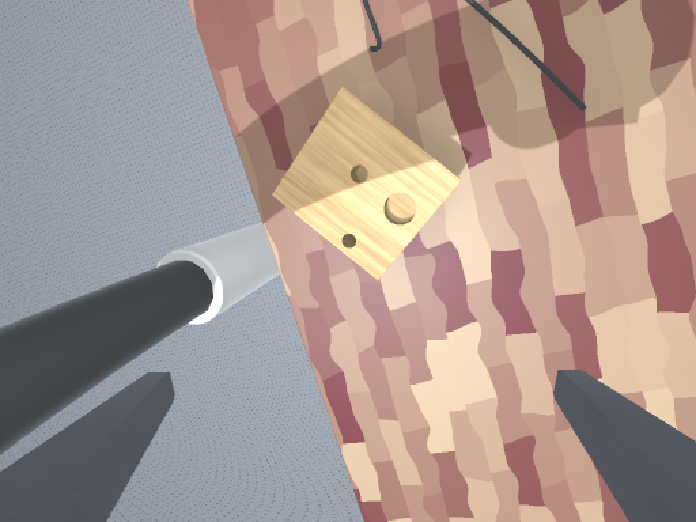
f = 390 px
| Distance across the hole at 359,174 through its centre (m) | 0.014 |
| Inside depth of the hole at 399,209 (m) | 0.014 |
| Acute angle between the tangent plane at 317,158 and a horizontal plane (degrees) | 0 |
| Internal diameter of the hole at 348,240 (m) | 0.012 |
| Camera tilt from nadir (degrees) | 20 |
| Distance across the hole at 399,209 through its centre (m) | 0.026 |
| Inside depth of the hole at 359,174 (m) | 0.021 |
